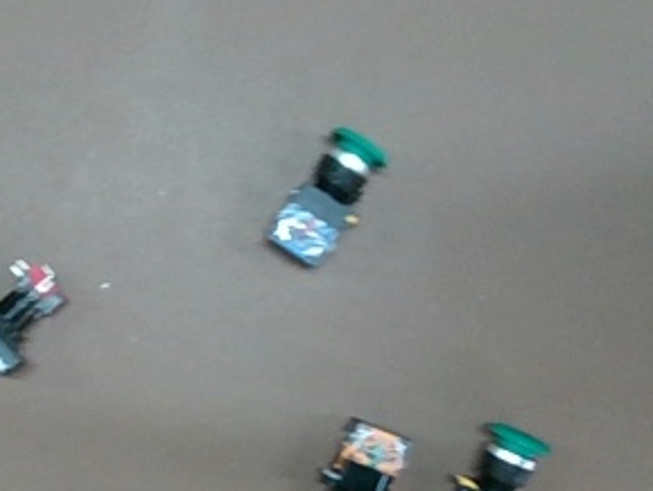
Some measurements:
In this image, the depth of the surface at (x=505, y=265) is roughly 56.0 cm.
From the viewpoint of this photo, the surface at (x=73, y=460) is 51.3 cm away.
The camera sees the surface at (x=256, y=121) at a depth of 54.0 cm.
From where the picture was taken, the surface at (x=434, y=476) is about 54.7 cm away.
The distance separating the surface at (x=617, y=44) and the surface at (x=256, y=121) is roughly 22.2 cm.
